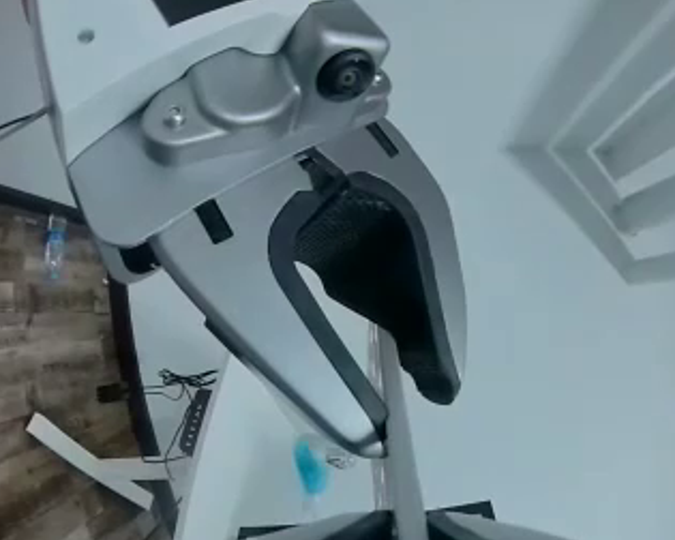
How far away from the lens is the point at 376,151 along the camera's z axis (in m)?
0.121

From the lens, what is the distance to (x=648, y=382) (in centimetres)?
81.5

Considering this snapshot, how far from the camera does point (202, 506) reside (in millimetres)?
440

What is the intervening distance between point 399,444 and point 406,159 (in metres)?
0.105

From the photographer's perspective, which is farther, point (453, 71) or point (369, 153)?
point (453, 71)

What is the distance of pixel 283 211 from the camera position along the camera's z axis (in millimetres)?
102

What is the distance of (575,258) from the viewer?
0.944 meters

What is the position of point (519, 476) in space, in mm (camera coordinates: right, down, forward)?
(606, 688, 828)

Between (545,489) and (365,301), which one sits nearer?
(365,301)

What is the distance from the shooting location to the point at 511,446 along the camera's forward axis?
85.3cm

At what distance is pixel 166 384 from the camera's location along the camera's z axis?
0.767 metres

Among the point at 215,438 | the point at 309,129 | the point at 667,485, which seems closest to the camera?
the point at 309,129

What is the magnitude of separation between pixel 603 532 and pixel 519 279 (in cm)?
111.5

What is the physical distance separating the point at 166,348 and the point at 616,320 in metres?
1.654

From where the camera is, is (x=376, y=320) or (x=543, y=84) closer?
(x=376, y=320)

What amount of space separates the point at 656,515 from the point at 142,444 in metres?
2.222

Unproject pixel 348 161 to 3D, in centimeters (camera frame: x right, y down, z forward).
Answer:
(0.3, -3.7, 11.5)

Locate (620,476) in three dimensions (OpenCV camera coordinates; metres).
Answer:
(1.065, 0.742, 0.758)

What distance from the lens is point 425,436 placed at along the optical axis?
902mm

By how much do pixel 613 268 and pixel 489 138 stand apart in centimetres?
64.4

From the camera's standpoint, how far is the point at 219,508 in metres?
0.475

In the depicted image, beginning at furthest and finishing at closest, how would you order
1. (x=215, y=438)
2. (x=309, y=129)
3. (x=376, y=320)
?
(x=215, y=438), (x=376, y=320), (x=309, y=129)

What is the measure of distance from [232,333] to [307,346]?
0.072ft
